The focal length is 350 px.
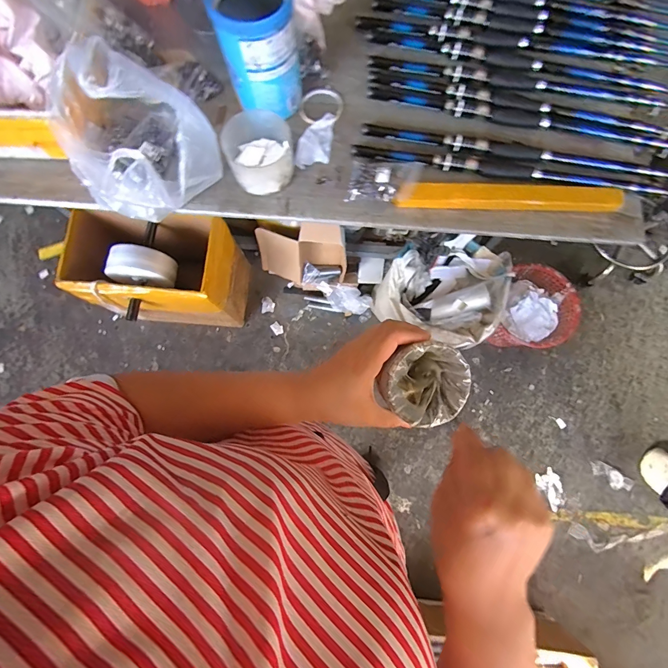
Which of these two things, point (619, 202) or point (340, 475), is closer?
point (340, 475)

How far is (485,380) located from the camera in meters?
1.331

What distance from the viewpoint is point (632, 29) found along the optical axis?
2.242 ft

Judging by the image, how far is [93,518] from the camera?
7.05 inches

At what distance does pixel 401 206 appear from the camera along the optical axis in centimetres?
60.9

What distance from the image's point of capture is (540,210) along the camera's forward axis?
601mm

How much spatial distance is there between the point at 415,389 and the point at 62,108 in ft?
2.210

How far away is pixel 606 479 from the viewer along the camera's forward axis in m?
1.235

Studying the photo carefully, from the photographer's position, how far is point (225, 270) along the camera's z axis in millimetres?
1127

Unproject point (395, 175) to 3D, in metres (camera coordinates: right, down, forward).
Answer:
(0.105, -0.270, 0.587)

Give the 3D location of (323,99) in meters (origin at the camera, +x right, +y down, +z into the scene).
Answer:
(-0.021, -0.454, 0.668)

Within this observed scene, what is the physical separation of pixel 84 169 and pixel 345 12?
0.610 meters

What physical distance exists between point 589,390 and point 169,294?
1.525m

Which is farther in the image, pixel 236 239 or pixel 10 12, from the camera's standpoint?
pixel 236 239

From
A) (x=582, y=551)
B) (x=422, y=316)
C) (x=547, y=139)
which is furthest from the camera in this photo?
(x=582, y=551)

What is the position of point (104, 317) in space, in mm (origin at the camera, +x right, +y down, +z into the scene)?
(-929, -67, 1397)

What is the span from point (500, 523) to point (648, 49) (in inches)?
38.16

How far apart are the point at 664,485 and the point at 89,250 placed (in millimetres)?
2035

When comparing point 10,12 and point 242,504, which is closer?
point 242,504

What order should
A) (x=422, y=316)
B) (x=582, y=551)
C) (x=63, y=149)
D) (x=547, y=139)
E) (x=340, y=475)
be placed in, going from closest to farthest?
(x=340, y=475)
(x=63, y=149)
(x=547, y=139)
(x=422, y=316)
(x=582, y=551)

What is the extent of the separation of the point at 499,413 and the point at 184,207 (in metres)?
1.236

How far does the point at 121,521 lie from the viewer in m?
0.184

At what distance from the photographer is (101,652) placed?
149 mm
